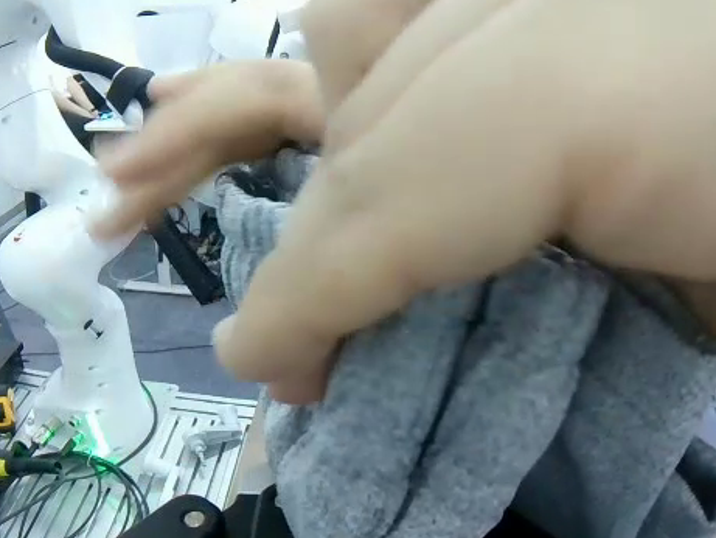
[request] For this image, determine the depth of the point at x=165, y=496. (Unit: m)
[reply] about 0.715 m
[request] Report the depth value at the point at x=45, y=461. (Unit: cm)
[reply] about 66.8 cm
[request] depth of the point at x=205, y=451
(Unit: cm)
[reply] about 81.1 cm
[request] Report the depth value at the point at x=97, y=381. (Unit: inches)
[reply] about 28.5 in
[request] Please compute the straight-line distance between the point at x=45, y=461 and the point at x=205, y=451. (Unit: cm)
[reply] about 24.7 cm
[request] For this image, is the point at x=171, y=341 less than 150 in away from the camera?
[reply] yes
